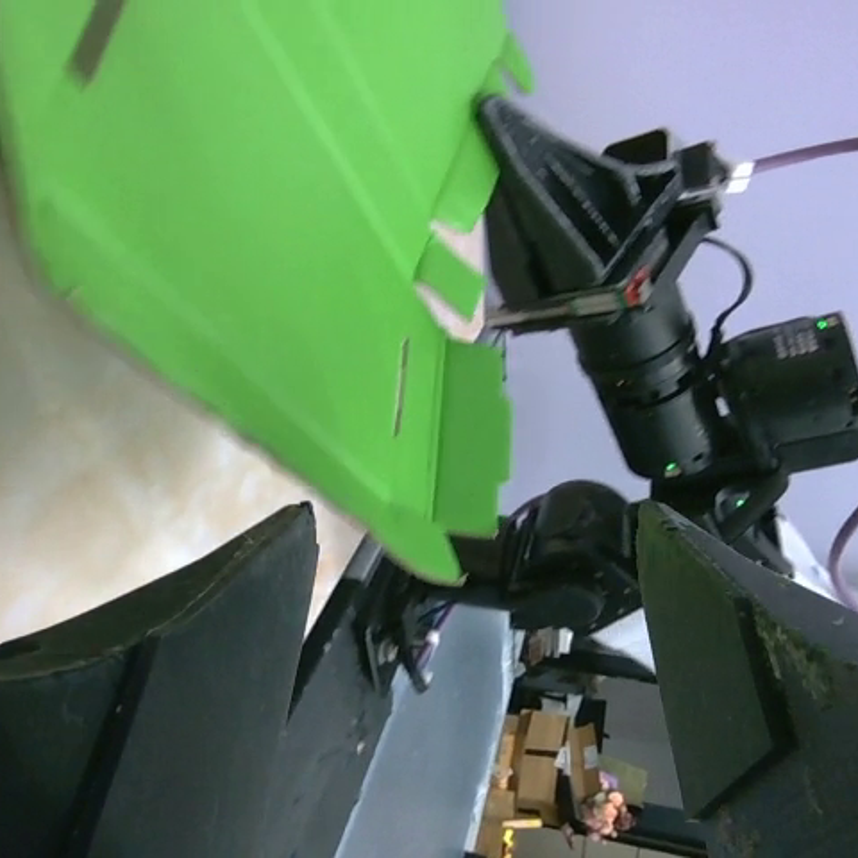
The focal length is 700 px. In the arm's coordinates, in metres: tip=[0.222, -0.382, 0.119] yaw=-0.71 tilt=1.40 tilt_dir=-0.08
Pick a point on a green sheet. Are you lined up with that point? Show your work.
Green sheet: pixel (235, 170)
Spot straight below the gripper: (53, 486)
Gap right in the image ~ 0.011 m
Gap up in the image ~ 0.074 m
Image right, in the arm's axes = (cos(yaw), sin(yaw)) = (cos(-0.71), sin(-0.71)) = (0.758, -0.652)
Image up, in the arm's axes = (-sin(yaw), cos(yaw)) = (0.652, 0.758)
Move = gap right * image right + gap up * image up = 0.011 * (0.758, -0.652) + 0.074 * (0.652, 0.758) = (0.057, 0.049) m
Goal = tip + move = (0.222, -0.382) + (0.057, 0.049) = (0.279, -0.333) m
Length of the move = sqrt(0.057**2 + 0.049**2) = 0.075 m
Lined up (within 0.02 m)? 0.075 >= 0.02, so no
